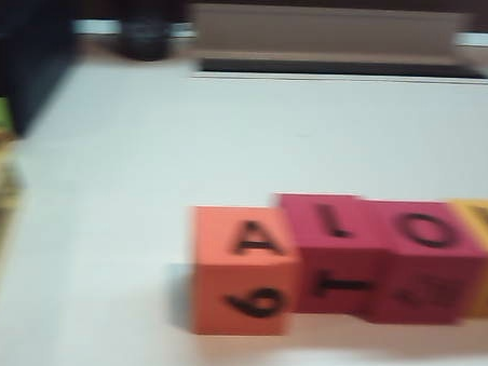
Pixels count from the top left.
Operator: Set the gripper width for the orange-magenta-yellow foam-like lettered block at column 244, row 270: how wide is it?
Robot: roughly 5.3 centimetres
